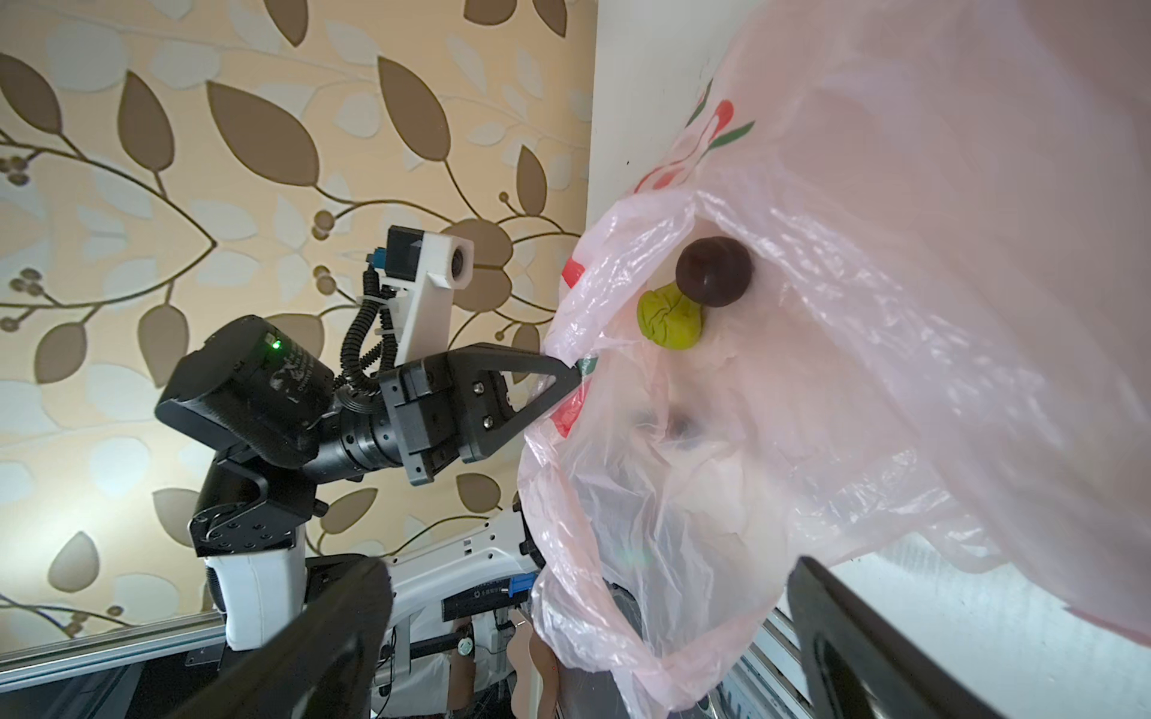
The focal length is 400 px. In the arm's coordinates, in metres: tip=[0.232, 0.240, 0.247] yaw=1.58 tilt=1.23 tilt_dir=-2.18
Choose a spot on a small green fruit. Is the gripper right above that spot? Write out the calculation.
Small green fruit: pixel (669, 316)
Where the gripper would land: (1042, 483)
Gap right in the picture ≈ -0.229 m
Gap up in the picture ≈ 0.112 m
Picture right, in the arm's axes = (cos(yaw), sin(yaw)) = (cos(1.58), sin(1.58)) = (-0.009, 1.000)
Picture up, in the arm's axes = (-sin(yaw), cos(yaw)) = (-1.000, -0.009)
Move = gap right × picture right + gap up × picture up = -0.229 × (-0.009, 1.000) + 0.112 × (-1.000, -0.009) = (-0.110, -0.230) m
Target = tip + move = (0.232, 0.240) + (-0.110, -0.230) = (0.122, 0.010) m
Distance to move = √((-0.110)² + (-0.230)²) = 0.255 m
Lined up (within 0.02 m)? 0.255 ≥ 0.02, so no
